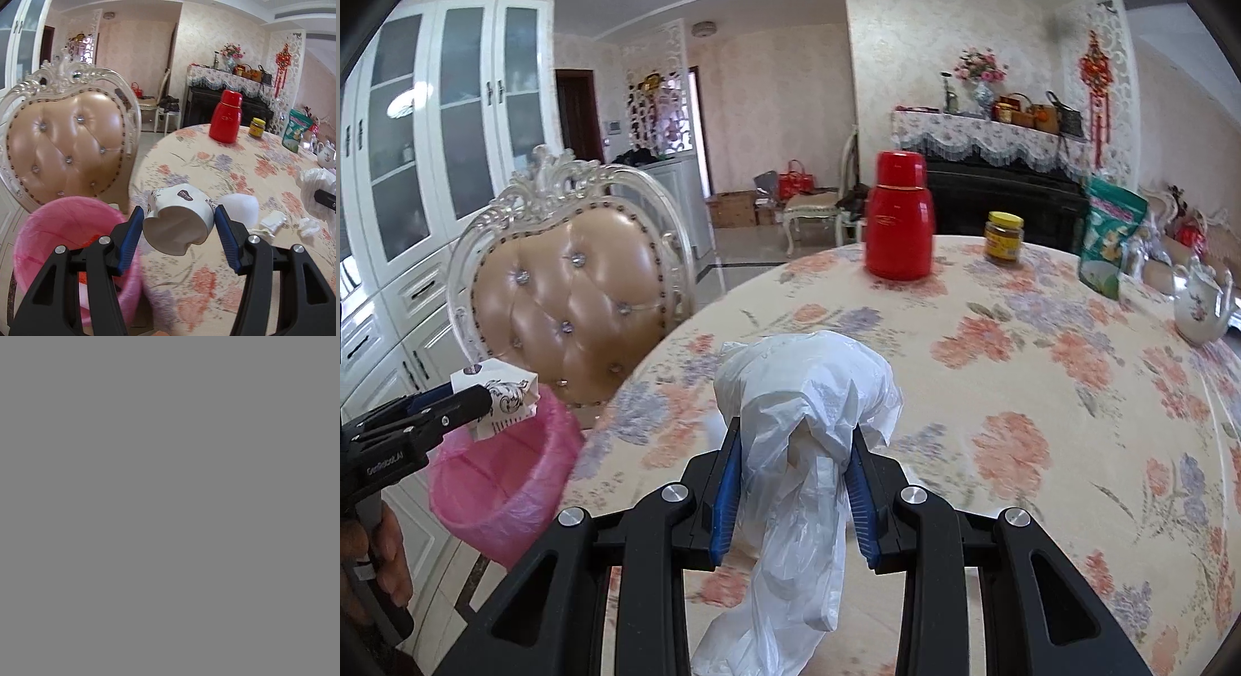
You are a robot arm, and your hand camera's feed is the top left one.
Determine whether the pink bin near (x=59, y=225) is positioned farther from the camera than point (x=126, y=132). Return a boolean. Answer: false
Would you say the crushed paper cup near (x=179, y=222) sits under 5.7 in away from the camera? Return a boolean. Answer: true
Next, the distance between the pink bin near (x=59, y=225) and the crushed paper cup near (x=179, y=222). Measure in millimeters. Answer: 317 mm
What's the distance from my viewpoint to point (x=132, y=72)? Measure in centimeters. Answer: 332.9 cm
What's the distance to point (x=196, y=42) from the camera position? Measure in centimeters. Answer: 202.3 cm
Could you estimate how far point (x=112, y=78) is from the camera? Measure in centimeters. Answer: 44.9 cm
